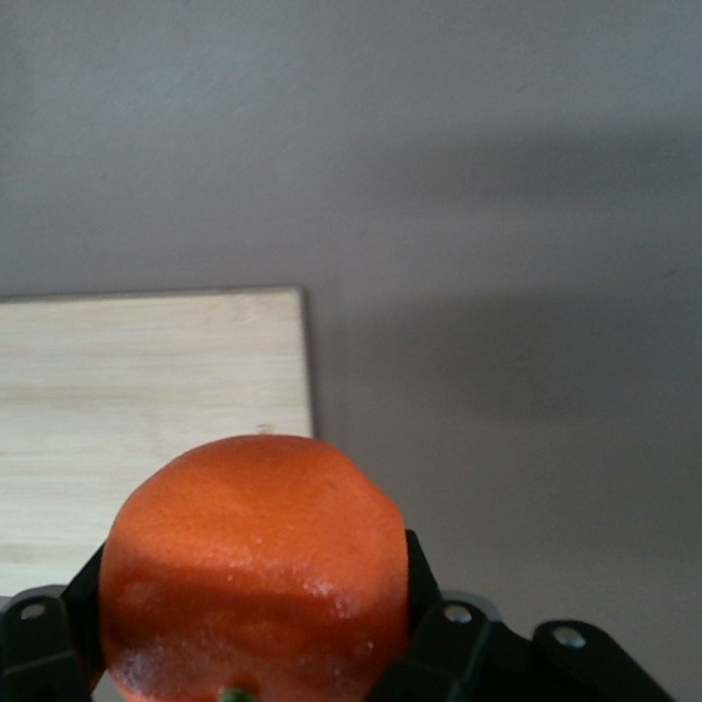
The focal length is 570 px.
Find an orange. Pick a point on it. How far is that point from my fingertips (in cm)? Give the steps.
Where the fingertips would meet: pixel (264, 571), depth ~ 16.4 cm
Orange: pixel (255, 566), depth ~ 10.6 cm
Ahead = object depth - fingertip depth = 10.6 - 16.4 = -5.8 cm
Right of the fingertips ~ 0.2 cm
Down from the fingertips ~ -2.3 cm
Distance = sqrt(ahead**2 + right**2 + down**2) = sqrt((-5.8)**2 + 0.2**2 + (-2.3)**2) = 6.2 cm
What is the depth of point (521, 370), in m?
0.338
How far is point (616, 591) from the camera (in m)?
0.391
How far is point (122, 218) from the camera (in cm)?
33.0
